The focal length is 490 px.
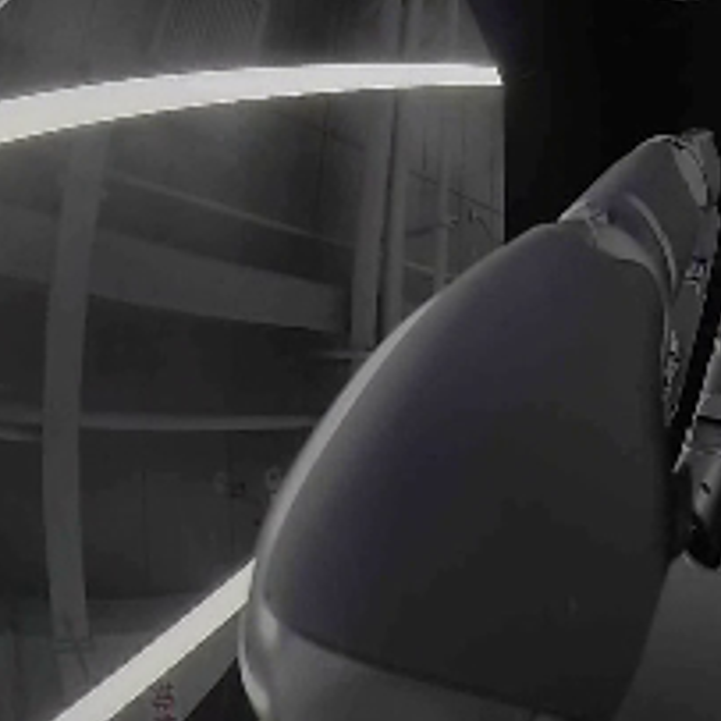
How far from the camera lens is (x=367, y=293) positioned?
289.5 cm

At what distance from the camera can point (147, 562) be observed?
8.423 ft

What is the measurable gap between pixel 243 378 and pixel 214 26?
1498 millimetres

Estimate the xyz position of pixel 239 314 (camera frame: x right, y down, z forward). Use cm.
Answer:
(-64.1, -17.6, 259.3)

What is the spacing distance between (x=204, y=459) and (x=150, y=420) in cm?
47.9

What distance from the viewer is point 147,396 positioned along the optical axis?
95.81 inches

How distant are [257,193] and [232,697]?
2181mm

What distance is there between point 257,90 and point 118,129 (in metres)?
0.91

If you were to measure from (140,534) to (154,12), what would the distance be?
2.03m

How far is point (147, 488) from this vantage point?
8.410 ft

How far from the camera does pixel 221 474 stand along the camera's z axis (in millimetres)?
2866

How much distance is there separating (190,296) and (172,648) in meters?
1.34

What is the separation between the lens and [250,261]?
273.5cm

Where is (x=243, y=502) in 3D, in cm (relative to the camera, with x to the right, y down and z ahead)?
(-72.6, 68.4, 297.9)

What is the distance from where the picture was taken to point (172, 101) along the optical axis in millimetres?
1458

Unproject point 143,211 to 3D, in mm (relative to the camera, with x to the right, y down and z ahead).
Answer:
(-1088, -521, 2300)

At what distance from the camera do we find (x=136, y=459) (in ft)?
8.24

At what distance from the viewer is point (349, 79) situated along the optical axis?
180.0 cm
